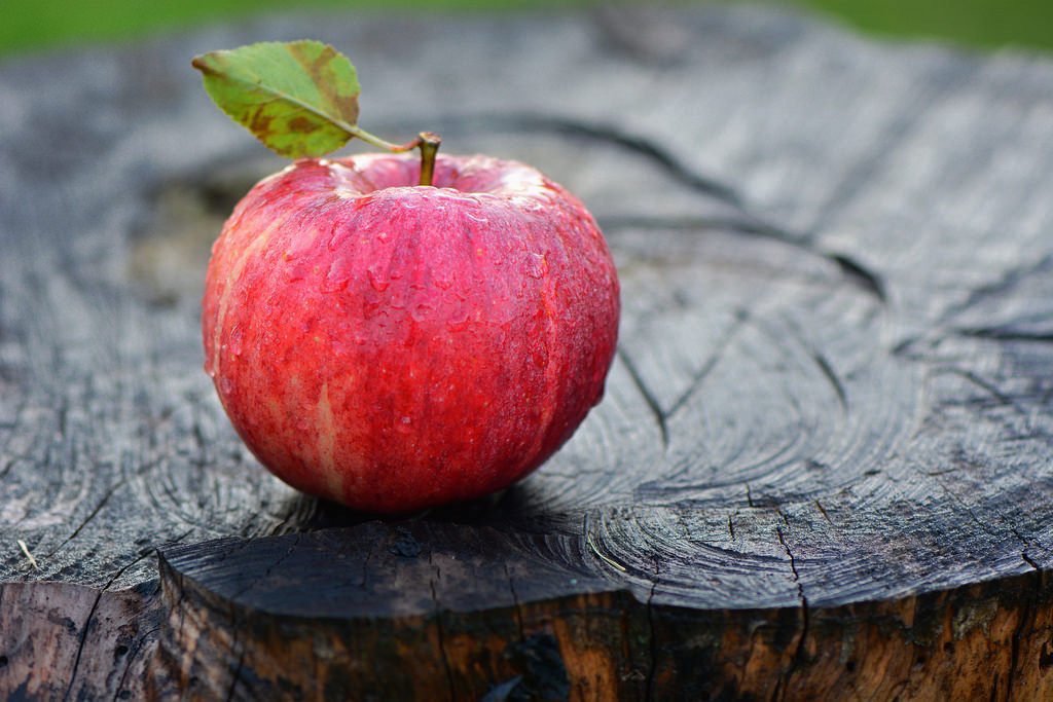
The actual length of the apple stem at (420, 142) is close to 1.9 cm.
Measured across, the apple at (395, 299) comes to 7.1 cm.
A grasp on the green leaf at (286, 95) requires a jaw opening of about 2.1 cm.
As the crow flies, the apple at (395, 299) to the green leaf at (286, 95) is 4.8 cm.
